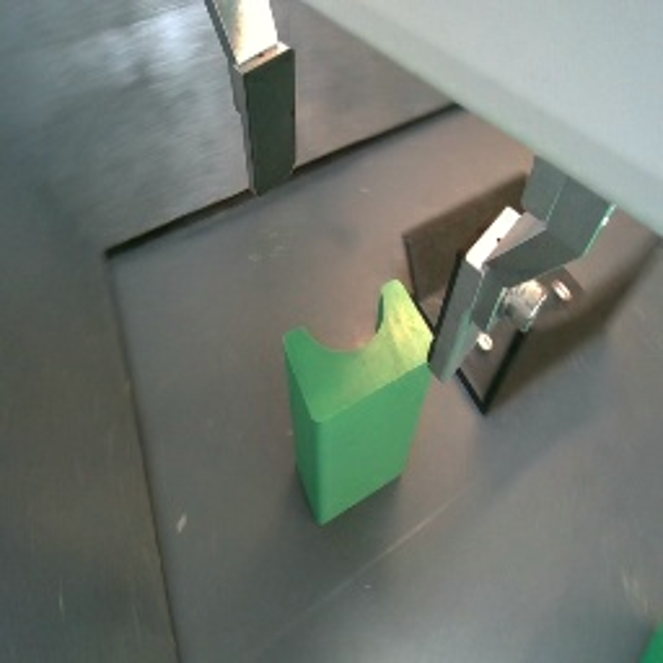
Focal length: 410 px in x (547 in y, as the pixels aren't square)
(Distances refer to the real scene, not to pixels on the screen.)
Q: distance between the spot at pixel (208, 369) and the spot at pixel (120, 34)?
0.212 metres.
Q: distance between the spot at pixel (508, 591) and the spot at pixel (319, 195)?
0.269 metres.
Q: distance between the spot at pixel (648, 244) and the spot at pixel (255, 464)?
0.263 metres.
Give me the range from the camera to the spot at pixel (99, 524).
0.205 metres.
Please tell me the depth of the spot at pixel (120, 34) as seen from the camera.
0.315 metres.
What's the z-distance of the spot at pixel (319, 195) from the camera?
0.366 metres.
